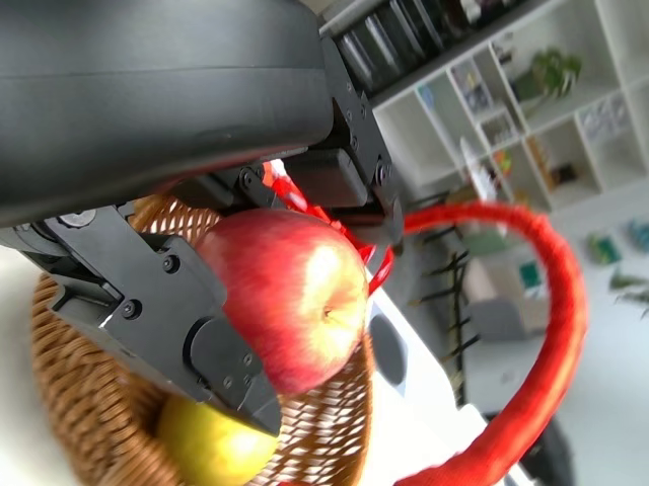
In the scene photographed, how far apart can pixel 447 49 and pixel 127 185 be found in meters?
3.622

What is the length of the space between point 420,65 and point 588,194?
6.049 ft

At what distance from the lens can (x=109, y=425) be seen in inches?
5.41

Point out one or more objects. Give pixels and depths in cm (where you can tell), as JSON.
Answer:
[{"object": "basket", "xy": [91, 405], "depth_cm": 13.9}, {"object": "yellow-green apple", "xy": [208, 446]}, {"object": "red apple", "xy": [289, 294], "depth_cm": 12.5}]

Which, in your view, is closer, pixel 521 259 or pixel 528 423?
pixel 528 423

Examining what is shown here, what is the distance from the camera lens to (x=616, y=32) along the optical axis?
2.874 metres

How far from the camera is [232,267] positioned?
0.419ft

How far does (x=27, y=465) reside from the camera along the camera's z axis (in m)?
0.177

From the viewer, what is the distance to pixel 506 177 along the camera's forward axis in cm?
368.5

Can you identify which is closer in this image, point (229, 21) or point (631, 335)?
point (229, 21)

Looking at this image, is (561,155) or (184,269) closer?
(184,269)

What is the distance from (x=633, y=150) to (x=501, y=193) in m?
1.056

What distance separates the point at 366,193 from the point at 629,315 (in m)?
3.120

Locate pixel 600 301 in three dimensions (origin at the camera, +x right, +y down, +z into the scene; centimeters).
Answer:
(186.8, 40.2, 274.7)

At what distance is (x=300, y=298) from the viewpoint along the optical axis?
12.7cm

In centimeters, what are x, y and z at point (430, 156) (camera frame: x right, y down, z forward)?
(95.2, -82.4, 380.6)

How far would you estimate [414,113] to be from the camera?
3587 mm

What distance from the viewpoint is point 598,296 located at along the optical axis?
9.106 feet
